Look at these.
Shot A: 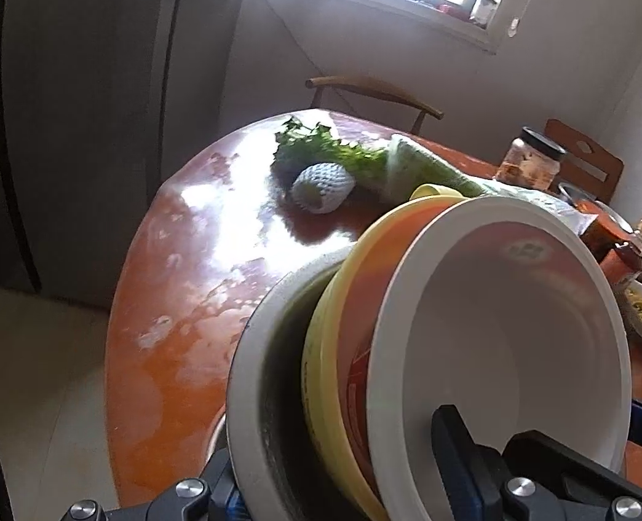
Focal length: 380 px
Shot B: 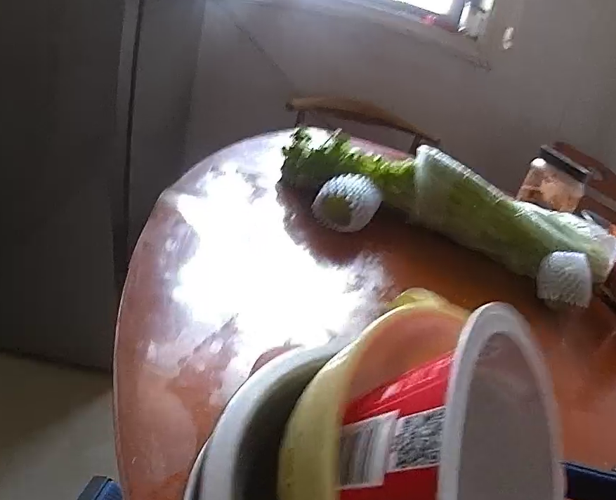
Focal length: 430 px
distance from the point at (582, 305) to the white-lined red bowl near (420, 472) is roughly 42.1 cm
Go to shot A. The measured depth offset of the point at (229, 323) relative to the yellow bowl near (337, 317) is 19.4 cm.
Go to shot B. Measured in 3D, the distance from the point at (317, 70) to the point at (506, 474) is 135.4 cm.
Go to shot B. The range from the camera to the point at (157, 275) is 29.0 cm.
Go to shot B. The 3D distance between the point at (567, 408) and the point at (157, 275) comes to 33.5 cm.
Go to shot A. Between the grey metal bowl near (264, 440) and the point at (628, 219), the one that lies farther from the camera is the point at (628, 219).
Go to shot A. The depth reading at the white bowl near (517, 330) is 12.3 cm.
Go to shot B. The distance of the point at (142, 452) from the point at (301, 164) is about 33.8 cm.
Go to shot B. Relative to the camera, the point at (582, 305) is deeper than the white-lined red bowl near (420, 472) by 32.0 cm.
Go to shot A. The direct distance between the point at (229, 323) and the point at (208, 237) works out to 10.4 cm.
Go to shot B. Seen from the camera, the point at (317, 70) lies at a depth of 131.2 cm.
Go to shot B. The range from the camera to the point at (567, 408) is 28.9 cm.
